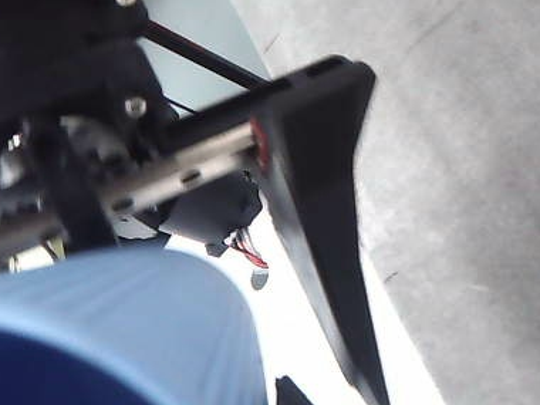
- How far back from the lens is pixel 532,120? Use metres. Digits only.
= 0.289
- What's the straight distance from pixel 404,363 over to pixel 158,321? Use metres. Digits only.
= 0.229
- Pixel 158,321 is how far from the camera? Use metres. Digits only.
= 0.098
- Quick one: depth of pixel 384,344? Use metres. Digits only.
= 0.317
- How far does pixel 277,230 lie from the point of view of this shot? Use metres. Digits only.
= 0.184
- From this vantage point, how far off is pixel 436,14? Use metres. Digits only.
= 0.354
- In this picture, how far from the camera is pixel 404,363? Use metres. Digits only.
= 0.304
